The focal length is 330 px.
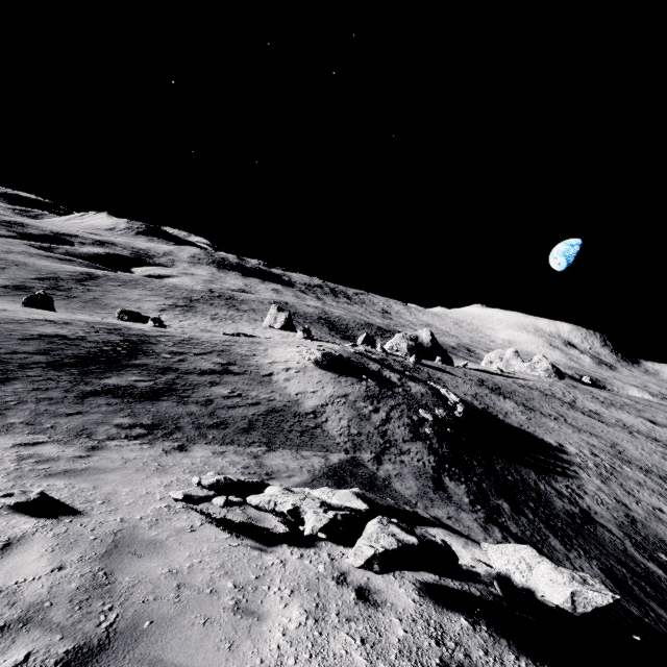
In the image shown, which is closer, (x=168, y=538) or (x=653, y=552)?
(x=168, y=538)

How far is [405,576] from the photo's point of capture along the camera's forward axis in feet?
14.4

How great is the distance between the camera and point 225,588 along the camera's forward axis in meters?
3.90

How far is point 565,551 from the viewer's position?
40.4 feet

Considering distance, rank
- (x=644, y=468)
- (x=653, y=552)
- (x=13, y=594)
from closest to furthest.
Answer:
(x=13, y=594)
(x=653, y=552)
(x=644, y=468)

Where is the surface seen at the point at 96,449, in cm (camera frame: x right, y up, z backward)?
(-529, -259, -744)

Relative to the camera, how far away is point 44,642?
2703 mm

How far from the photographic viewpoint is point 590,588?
3.77 meters

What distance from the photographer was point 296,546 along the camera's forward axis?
16.7ft

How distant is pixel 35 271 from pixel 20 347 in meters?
62.0

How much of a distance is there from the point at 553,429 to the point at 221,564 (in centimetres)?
3861

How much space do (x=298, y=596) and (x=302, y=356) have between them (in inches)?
910

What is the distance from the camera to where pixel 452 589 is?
14.2 ft

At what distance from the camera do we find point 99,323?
2106 cm

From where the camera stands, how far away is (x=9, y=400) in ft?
29.0

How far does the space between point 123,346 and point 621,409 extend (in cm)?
8060

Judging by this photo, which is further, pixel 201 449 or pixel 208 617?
pixel 201 449

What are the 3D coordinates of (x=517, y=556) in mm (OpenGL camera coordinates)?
(2469, -2987, -4477)

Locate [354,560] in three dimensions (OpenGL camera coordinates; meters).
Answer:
(0.19, -2.05, -3.01)

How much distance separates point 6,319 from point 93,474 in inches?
610

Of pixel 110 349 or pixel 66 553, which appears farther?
pixel 110 349

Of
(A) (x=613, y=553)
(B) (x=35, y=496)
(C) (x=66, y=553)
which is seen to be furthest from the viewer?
(A) (x=613, y=553)

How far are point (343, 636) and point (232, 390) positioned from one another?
1380cm
